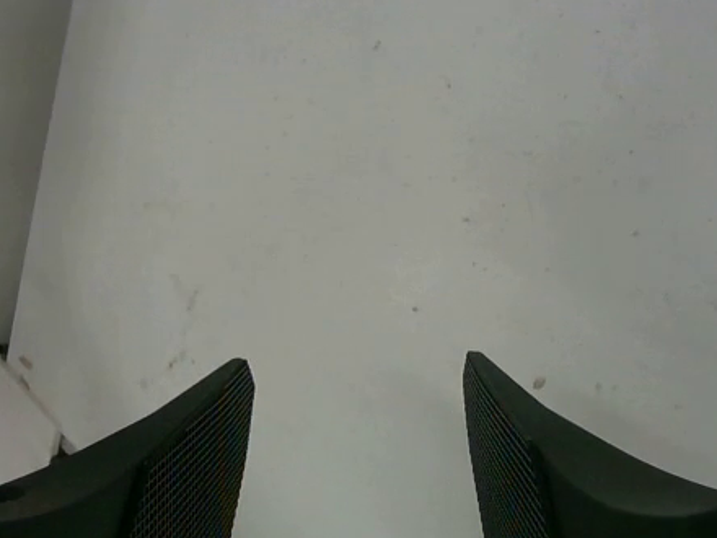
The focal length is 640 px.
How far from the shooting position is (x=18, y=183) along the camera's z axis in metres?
0.654

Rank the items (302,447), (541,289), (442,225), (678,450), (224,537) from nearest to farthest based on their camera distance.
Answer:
1. (224,537)
2. (678,450)
3. (541,289)
4. (442,225)
5. (302,447)

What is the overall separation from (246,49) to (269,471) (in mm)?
258

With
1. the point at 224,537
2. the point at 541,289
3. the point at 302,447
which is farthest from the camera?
the point at 302,447

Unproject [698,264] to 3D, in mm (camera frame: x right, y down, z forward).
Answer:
(119, -1, 220)

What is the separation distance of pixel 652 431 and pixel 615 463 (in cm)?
16.3

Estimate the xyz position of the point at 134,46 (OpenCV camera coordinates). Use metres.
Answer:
(-0.176, -0.174, 0.510)

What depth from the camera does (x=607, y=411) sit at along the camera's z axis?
237 millimetres

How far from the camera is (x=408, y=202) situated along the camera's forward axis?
31.0 centimetres

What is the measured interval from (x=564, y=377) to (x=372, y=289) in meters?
0.108

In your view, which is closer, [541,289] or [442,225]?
[541,289]

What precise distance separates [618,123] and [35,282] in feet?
1.805

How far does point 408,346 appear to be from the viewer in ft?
0.993

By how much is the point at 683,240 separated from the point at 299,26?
0.250 m

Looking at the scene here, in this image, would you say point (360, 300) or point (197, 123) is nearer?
point (360, 300)

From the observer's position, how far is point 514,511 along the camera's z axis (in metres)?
0.095

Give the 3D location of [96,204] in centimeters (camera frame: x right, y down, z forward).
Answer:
(-21.5, -5.3, 53.2)

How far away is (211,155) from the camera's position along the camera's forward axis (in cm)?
42.6

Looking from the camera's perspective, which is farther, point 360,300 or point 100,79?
point 100,79

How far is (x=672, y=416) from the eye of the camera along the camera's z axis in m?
0.221

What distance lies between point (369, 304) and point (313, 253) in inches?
1.94

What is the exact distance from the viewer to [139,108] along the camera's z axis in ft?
1.629

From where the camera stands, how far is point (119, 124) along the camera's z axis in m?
0.515
